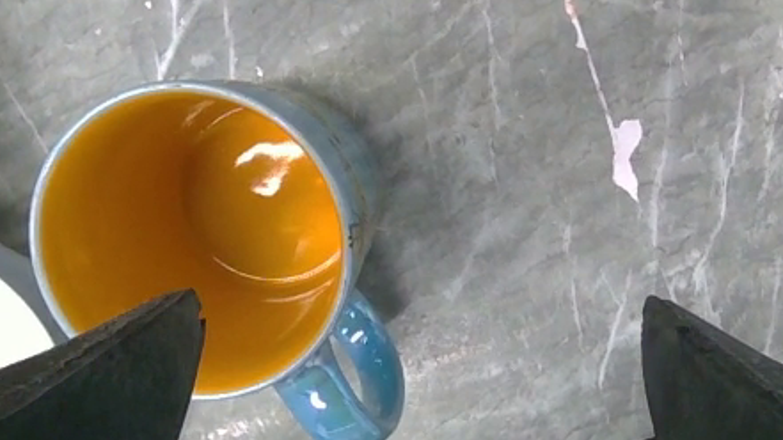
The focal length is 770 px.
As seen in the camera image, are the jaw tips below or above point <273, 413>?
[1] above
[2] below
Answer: [1]
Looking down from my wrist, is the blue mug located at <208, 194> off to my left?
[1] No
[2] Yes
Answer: [2]
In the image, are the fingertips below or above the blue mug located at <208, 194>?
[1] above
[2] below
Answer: [2]
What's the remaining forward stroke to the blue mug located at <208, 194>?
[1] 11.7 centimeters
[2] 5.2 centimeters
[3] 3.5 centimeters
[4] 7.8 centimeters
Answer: [1]
